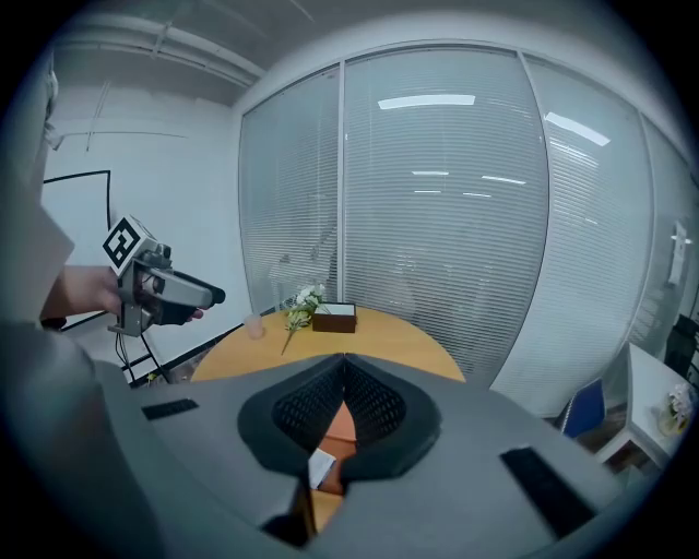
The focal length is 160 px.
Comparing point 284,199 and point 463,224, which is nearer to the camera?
point 463,224

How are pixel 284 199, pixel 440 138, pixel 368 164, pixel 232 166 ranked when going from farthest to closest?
pixel 232 166 → pixel 284 199 → pixel 368 164 → pixel 440 138

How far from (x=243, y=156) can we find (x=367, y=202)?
1331 mm

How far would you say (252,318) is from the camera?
2.170 feet

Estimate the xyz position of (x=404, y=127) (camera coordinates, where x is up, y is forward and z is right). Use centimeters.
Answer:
(75.0, 64.2, 28.0)

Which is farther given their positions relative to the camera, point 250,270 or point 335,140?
point 250,270

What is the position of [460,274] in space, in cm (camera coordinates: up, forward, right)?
(0.9, 73.2, 55.2)

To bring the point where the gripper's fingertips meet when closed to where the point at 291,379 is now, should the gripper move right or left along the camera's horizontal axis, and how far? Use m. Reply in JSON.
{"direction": "left", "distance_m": 0.020}

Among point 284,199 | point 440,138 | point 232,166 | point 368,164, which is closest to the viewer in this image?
point 440,138

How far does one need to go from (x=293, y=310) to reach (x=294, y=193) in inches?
30.64

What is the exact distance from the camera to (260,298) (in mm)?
1533

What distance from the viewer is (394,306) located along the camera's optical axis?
3.074 ft

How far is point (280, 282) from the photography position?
4.334ft

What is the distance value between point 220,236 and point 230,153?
0.82m

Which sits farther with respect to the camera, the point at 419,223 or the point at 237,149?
the point at 237,149

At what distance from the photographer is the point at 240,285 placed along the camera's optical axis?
1558mm

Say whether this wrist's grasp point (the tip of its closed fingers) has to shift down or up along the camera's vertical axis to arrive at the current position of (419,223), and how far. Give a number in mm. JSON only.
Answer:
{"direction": "up", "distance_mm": 314}

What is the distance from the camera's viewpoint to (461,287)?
2.442ft

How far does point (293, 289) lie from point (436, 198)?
1.14 metres

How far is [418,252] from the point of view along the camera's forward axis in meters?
0.80

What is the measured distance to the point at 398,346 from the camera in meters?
0.67

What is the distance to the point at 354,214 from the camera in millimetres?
894

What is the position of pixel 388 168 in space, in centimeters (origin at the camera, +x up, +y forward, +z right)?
(54.8, 74.5, 20.0)

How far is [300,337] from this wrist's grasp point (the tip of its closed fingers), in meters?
0.67

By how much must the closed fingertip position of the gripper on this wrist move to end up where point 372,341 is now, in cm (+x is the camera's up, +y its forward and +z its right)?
(-23.3, 59.2, 11.3)

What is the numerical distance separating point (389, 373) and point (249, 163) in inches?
68.64

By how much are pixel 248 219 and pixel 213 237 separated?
38.1 centimetres
